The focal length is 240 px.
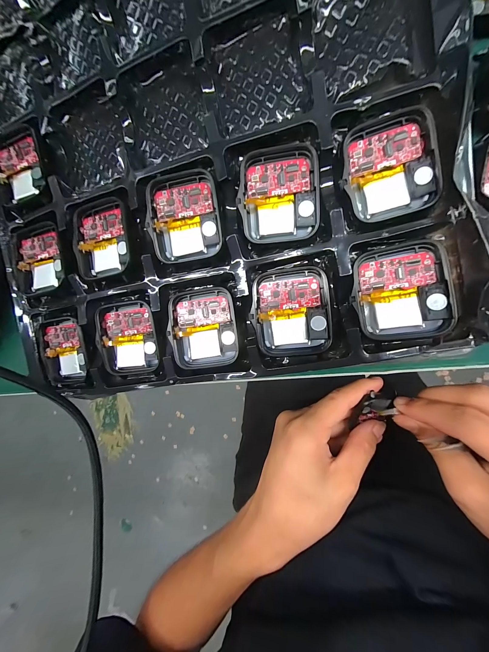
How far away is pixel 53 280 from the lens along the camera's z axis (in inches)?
5.85

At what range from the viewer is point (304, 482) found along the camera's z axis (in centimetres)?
17.4

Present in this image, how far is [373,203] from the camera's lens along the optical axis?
0.114m

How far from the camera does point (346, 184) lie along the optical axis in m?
0.111

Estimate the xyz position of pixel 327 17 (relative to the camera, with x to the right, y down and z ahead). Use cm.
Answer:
(3.8, -13.9, 10.9)

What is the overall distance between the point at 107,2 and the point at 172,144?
0.088 metres

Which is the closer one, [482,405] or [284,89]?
[284,89]

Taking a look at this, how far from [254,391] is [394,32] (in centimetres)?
33.5

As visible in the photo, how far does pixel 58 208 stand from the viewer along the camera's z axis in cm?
14.3

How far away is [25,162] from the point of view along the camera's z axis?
0.486ft

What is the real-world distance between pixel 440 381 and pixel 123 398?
43.81 inches

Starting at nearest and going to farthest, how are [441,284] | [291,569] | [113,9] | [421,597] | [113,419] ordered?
[441,284] → [113,9] → [421,597] → [291,569] → [113,419]

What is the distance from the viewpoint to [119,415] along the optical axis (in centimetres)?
96.6

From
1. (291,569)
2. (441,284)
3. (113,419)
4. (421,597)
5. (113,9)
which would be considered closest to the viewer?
(441,284)

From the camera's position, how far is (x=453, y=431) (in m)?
0.151

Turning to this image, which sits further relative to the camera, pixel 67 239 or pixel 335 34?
pixel 67 239

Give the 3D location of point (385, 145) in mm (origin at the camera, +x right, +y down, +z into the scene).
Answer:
(63, -81, 109)

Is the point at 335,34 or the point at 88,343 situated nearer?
the point at 335,34

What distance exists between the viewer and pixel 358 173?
4.43 inches

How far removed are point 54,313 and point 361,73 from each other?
0.685ft

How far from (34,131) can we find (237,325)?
168mm

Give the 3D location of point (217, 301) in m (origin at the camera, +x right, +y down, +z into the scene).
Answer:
(-0.015, -0.014, 0.132)

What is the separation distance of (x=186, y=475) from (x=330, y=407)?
972mm
